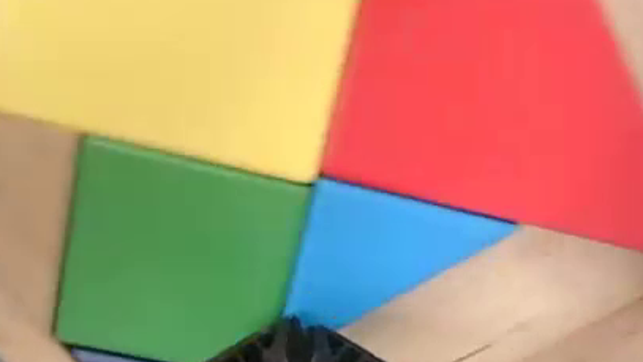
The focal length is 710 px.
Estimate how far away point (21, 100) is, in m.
0.105
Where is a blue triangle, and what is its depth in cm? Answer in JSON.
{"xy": [373, 245], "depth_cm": 11.9}
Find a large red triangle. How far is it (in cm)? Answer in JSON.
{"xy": [488, 97], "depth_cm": 10.9}
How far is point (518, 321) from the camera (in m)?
0.129
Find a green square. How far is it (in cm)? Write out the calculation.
Location: (180, 245)
Edge pixels: (68, 237), (287, 286)
Size in the image = √((287 − 68)² + (286 − 237)²) = 224 px
Actual size ≈ 3.6 cm
Distance = focal length × actual size / size in the image = 710 × 3.6 / 224 = 11.4 cm
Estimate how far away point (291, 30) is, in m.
0.104
